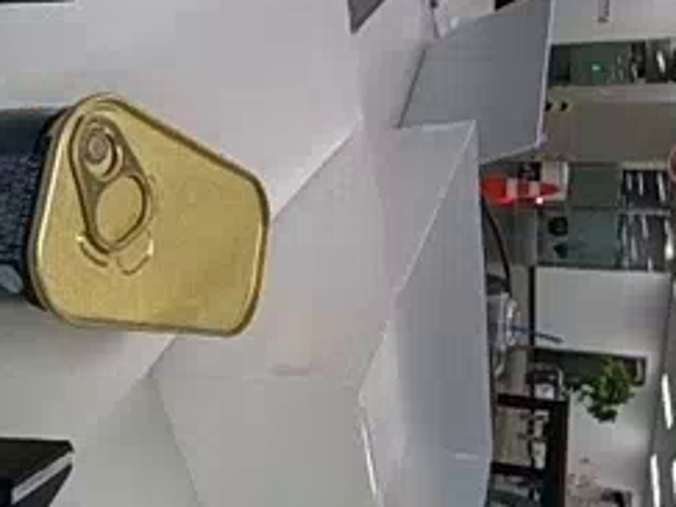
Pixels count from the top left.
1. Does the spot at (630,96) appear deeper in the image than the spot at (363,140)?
Yes.
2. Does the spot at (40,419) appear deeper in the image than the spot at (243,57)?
No.
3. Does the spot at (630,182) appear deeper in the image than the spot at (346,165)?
Yes.
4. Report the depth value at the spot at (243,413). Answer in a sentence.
I'd say 23.8 cm.
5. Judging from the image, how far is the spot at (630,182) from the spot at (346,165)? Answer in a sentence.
That's roughly 1154.7 cm.
